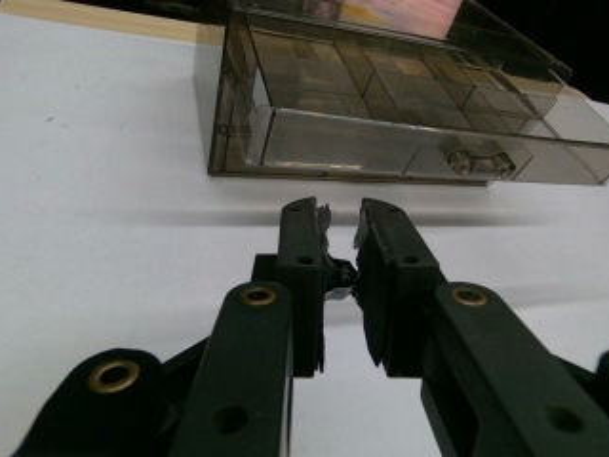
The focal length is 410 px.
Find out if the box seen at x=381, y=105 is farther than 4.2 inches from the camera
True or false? true
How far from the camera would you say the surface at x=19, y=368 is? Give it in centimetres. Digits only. 16.3
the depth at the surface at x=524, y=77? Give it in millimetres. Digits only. 272
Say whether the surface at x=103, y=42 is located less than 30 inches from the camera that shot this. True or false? true
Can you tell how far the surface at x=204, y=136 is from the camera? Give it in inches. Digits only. 11.1
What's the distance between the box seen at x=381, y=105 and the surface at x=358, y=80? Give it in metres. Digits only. 0.025
